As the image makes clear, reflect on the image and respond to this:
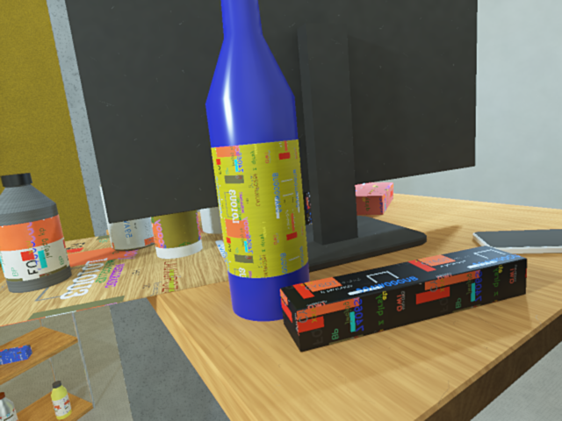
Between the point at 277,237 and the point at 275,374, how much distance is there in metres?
0.104

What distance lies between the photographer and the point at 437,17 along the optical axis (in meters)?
0.507

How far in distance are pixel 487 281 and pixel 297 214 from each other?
0.166 meters

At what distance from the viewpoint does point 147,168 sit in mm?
396

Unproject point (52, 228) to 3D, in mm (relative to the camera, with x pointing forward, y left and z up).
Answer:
(438, 283, -22)

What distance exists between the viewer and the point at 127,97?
1.241ft

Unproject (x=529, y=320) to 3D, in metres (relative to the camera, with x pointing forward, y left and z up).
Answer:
(0.268, -0.188, -0.083)

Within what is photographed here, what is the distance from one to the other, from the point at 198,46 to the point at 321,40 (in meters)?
0.144

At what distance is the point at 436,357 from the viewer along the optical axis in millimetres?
236

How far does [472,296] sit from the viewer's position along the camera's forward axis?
29.0 centimetres

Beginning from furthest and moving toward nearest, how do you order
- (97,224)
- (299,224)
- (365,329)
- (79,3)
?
1. (97,224)
2. (79,3)
3. (299,224)
4. (365,329)

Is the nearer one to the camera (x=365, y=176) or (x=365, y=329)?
(x=365, y=329)

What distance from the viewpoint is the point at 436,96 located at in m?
0.528

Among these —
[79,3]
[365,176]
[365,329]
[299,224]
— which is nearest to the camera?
[365,329]

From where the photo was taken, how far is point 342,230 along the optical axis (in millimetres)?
472

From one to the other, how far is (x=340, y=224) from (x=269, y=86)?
0.799 ft

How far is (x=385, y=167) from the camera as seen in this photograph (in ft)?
1.685

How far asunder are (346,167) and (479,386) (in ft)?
0.965

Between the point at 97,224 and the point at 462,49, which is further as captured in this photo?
the point at 97,224

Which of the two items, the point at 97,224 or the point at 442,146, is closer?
the point at 442,146

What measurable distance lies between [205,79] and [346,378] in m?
0.338

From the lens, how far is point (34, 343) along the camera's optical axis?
139.3 cm

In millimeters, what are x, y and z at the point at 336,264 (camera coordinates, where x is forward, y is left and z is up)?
(411, -65, -63)
